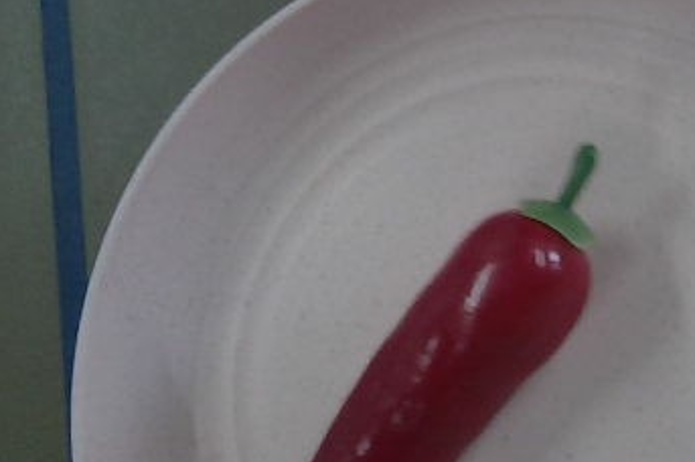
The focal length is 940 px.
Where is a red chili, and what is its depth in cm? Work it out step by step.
Pixel: (505, 300)
Endpoints: (361, 376), (464, 449)
Size in pixels = √((464 - 361)² + (449 - 376)²) = 126 px
Real size ≈ 3.1 cm
Depth = focal length · real size / size in pixels = 940 · 3.1 / 126 = 23.1 cm
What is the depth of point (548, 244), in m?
0.230
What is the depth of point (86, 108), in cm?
28.6
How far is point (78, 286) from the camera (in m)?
0.280
